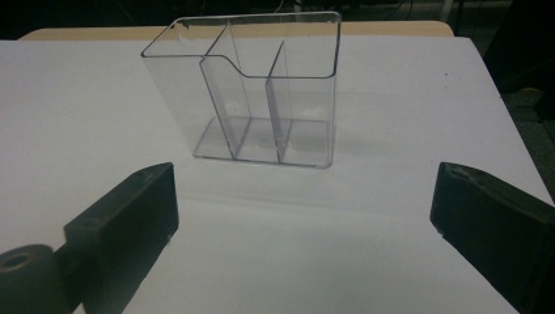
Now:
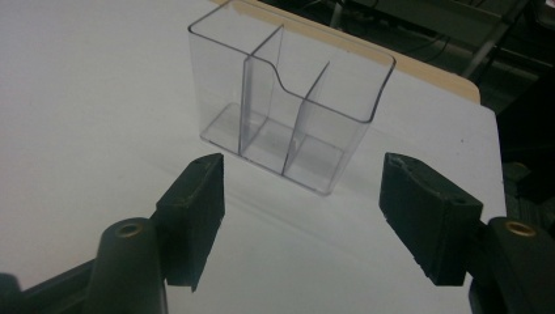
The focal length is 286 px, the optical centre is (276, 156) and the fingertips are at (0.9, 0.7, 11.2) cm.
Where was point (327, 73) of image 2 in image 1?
[286, 50]
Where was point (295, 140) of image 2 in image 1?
[279, 126]
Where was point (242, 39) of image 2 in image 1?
[195, 47]
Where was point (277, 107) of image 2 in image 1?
[257, 105]
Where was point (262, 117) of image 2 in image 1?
[245, 119]
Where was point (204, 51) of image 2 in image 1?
[163, 69]
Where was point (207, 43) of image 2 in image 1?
[162, 61]
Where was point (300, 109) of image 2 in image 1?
[267, 88]
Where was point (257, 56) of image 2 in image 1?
[210, 55]
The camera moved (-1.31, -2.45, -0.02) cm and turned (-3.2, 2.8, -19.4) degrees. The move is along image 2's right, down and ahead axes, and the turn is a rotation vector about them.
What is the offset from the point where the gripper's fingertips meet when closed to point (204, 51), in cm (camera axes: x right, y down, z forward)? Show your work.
In image 1: (163, 69)
Lens distortion: small
Corrected for the turn = (163, 69) rotated by (3.2, -2.8, 19.4) degrees = (184, 13)
Disparity in y = 13 - 51 = -38 px
Pixels from centre = 13 - 156 = -143 px
Depth = (focal length × move down - pixels from centre × move ahead) / disparity = (286 × (-2.45) - (-143) × (-0.02)) / (-38) = (-700.7 - 2.86) / (-38) = -703.56 / (-38) = 18.5 cm
Right of the camera = (x - centre x) × depth / focal length = (204 - 276) × 18.5 / 286 = -4.7 cm
Down from the camera = (y - centre y) × depth / focal length = (51 - 156) × 18.5 / 286 = -6.8 cm
From the fingertips = (right, down, depth) - fingertips = (-4.7, -6.8, 18.5) - (0.9, 0.7, 11.2) = (-5.6, -7.5, 7.3) cm
Would closing now pinch that exact spot? no
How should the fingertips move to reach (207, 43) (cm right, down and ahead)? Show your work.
In image 1: (162, 61)
Lens distortion: small
Corrected for the turn = (162, 61) rotated by (3.2, -2.8, 19.4) degrees = (186, 5)
Disparity in y = 5 - 43 = -38 px
Pixels from centre = 5 - 156 = -151 px
Depth = (focal length × move down - pixels from centre × move ahead) / disparity = (286 × (-2.45) - (-151) × (-0.02)) / (-38) = (-700.7 - 3.02) / (-38) = -703.72 / (-38) = 18.5 cm
Right of the camera = (x - centre x) × depth / focal length = (207 - 276) × 18.5 / 286 = -4.5 cm
Down from the camera = (y - centre y) × depth / focal length = (43 - 156) × 18.5 / 286 = -7.3 cm
From the fingertips = (right, down, depth) - fingertips = (-4.5, -7.3, 18.5) - (0.9, 0.7, 11.2) = (-5.4, -8.0, 7.3) cm
Would closing now pinch that exact spot? no
